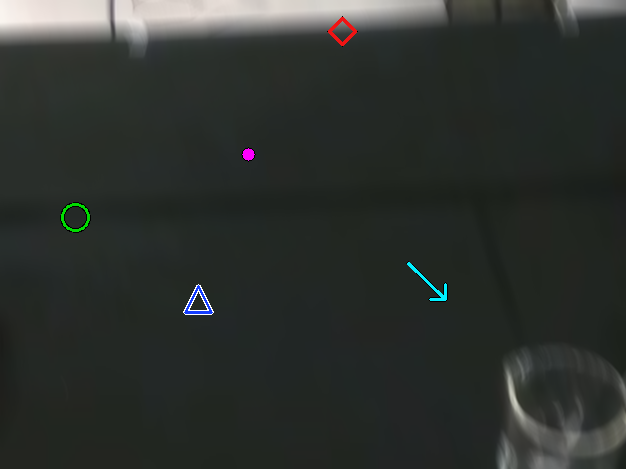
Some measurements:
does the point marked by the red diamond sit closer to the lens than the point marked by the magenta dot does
no
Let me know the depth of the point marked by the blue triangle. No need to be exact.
About 708 millimeters.
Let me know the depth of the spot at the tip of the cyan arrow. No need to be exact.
Roughly 698 millimeters from the viewpoint.
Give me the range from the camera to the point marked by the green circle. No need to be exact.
I'd estimate 792 millimeters.
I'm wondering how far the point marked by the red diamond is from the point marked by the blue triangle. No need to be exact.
They're about 445 millimeters apart.
